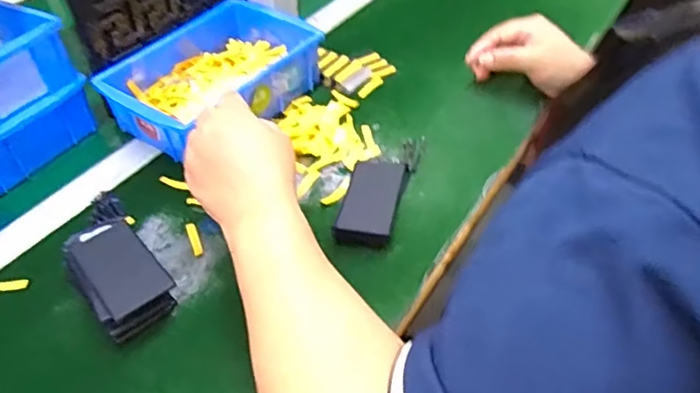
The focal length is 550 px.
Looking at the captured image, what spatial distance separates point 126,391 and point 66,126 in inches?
11.63

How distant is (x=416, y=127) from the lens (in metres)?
0.554

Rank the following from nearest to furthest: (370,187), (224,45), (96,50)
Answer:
(370,187), (96,50), (224,45)

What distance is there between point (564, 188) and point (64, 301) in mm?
365

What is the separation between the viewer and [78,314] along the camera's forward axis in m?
0.408

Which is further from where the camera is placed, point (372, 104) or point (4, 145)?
point (372, 104)

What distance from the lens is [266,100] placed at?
55.2 centimetres

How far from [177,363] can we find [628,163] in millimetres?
313

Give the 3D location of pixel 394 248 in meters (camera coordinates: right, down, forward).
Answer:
(0.036, 0.042, 0.442)

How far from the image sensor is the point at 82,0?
0.489 m

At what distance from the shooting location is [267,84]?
21.44 inches

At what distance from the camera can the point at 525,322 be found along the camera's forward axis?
0.735ft

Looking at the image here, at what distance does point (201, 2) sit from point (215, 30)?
0.033 metres

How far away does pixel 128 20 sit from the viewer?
543 millimetres

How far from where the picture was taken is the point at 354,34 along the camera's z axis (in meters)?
0.702

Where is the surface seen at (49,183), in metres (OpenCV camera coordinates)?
(-0.287, -0.012, 0.524)

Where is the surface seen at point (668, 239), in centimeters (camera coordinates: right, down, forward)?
(10.7, 1.5, 18.4)

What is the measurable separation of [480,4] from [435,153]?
1.034 feet

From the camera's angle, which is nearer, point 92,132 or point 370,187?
point 370,187

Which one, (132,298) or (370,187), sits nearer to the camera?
(132,298)

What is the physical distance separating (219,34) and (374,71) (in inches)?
7.09

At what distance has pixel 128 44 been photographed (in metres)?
0.556

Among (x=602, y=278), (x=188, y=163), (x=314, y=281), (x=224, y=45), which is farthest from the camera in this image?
(x=224, y=45)
